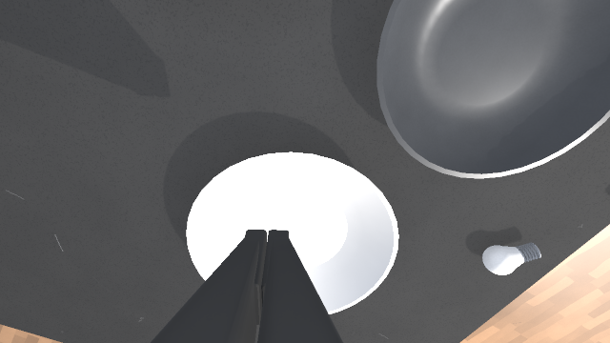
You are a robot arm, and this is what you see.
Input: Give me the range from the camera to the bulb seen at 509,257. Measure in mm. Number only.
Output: 203
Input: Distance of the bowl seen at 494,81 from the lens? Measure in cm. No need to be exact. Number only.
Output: 16
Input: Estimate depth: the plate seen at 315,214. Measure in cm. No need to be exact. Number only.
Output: 20
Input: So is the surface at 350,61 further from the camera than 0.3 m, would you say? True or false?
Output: false
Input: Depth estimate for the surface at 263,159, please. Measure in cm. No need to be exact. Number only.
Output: 16
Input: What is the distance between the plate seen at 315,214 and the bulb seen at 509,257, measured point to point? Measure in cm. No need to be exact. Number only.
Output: 14
